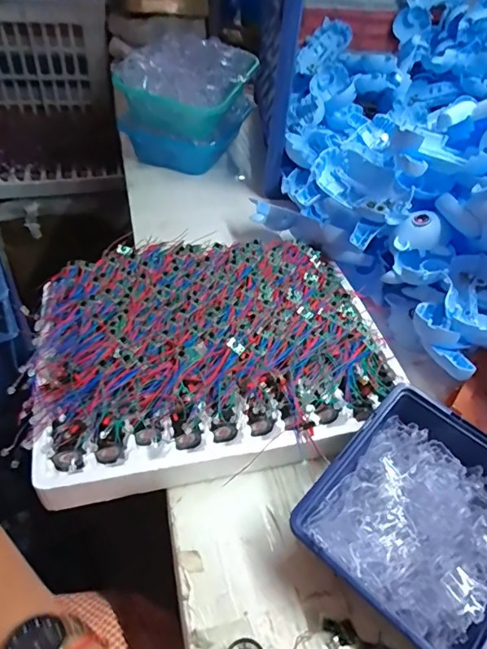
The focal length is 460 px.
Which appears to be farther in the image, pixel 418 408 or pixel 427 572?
pixel 418 408

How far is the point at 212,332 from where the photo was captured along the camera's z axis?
0.47 metres

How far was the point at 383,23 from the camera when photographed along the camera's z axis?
94.0 centimetres

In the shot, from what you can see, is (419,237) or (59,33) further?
(59,33)

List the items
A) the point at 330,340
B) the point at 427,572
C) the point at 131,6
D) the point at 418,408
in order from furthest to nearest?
the point at 131,6 > the point at 330,340 > the point at 418,408 > the point at 427,572

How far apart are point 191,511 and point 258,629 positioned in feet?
0.33

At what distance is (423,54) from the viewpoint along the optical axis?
0.88 meters

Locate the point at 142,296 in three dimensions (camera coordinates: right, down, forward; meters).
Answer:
(-0.107, -0.030, 0.487)

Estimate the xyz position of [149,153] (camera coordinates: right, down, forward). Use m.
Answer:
(-0.163, -0.297, 0.801)

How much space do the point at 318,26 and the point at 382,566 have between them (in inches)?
38.15

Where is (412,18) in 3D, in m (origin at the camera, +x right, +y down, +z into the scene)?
(0.334, -0.606, 0.914)

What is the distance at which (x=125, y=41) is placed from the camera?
1074 millimetres

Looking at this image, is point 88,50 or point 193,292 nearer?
point 193,292

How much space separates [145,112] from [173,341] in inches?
18.26

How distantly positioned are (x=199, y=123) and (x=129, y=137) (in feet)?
0.51

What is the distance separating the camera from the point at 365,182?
54.9 cm

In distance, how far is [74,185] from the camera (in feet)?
3.36

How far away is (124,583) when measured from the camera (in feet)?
1.50

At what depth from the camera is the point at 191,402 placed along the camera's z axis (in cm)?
41.5

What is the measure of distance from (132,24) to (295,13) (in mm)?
553

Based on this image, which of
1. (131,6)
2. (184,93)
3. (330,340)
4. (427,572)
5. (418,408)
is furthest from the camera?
(131,6)

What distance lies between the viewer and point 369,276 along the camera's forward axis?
1.926 feet

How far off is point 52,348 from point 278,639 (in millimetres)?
309
